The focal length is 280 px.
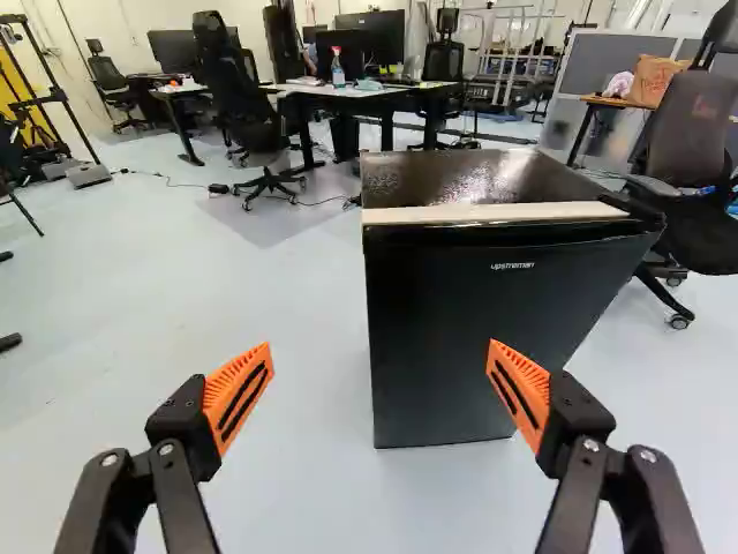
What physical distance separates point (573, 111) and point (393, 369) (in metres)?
3.702

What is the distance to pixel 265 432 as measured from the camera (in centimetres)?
93.1

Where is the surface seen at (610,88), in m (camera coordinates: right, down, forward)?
(2.052, -1.797, 2.381)

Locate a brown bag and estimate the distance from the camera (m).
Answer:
[656, 81], 1.926 m

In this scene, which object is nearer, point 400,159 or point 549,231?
point 549,231

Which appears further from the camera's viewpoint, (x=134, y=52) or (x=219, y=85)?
(x=134, y=52)

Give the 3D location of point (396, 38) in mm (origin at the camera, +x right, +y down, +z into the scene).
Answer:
(101, -1682, 1815)

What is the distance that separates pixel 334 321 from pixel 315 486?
66.2cm

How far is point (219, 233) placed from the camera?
196.2 cm

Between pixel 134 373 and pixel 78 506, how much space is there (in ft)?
4.601

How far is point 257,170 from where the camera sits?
300.2 centimetres

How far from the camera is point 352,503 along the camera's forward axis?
0.781m

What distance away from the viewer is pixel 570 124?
298.7cm

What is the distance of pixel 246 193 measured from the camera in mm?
2516

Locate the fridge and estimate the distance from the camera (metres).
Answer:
[461,335], 0.544 metres

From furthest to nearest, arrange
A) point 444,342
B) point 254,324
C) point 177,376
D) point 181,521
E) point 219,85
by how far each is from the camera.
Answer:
point 219,85
point 254,324
point 177,376
point 444,342
point 181,521

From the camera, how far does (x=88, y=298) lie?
1.466 metres

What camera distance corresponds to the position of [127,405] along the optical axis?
1002 millimetres

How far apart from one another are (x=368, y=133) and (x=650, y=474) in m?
4.909
